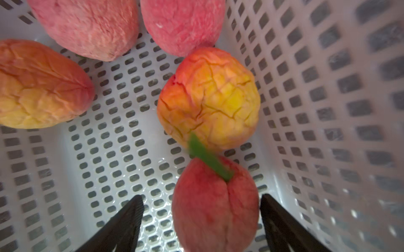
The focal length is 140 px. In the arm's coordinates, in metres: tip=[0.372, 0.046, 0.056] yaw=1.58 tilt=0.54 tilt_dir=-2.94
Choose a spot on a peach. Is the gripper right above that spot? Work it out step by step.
Peach: pixel (215, 205)
Where the gripper would land: (200, 203)
Error right in the picture ≈ 0.010 m
Error up in the picture ≈ 0.008 m
Picture right, in the arm's axes = (cos(yaw), sin(yaw)) = (cos(1.58), sin(1.58)) = (-0.009, 1.000)
Picture up, in the arm's axes = (-sin(yaw), cos(yaw)) = (-1.000, -0.009)
Move = error right × picture right + error up × picture up = 0.010 × (-0.009, 1.000) + 0.008 × (-1.000, -0.009) = (-0.008, 0.010) m
Goal = tip + move = (0.372, 0.046) + (-0.008, 0.010) = (0.364, 0.056) m
Distance to move = √((-0.008)² + 0.010²) = 0.013 m
Lined up (within 0.02 m)? 0.013 < 0.02, so yes
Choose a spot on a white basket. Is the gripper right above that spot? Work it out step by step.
White basket: pixel (328, 109)
Where the gripper would land: (200, 203)
Error right in the picture ≈ 0.066 m
Error up in the picture ≈ 0.056 m
Picture right, in the arm's axes = (cos(yaw), sin(yaw)) = (cos(1.58), sin(1.58)) = (-0.009, 1.000)
Picture up, in the arm's axes = (-sin(yaw), cos(yaw)) = (-1.000, -0.009)
Move = error right × picture right + error up × picture up = 0.066 × (-0.009, 1.000) + 0.056 × (-1.000, -0.009) = (-0.057, 0.065) m
Goal = tip + move = (0.372, 0.046) + (-0.057, 0.065) = (0.315, 0.111) m
Distance to move = √((-0.057)² + 0.065²) = 0.086 m
Lined up (within 0.02 m)? 0.086 ≥ 0.02, so no
